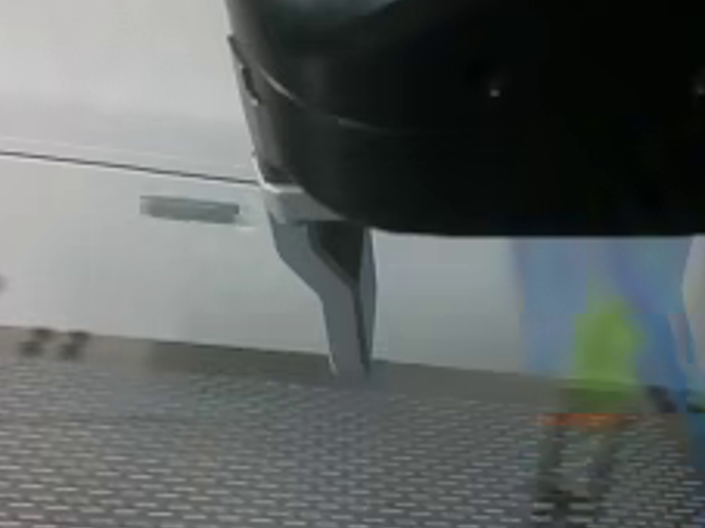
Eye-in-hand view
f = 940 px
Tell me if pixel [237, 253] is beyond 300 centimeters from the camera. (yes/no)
no
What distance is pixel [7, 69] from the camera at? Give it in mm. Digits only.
1422
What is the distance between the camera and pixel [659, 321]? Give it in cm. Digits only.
101.4
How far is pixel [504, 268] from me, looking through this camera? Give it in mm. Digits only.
1277
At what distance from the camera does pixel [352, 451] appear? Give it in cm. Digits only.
67.2
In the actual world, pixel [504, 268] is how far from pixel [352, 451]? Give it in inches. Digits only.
25.7
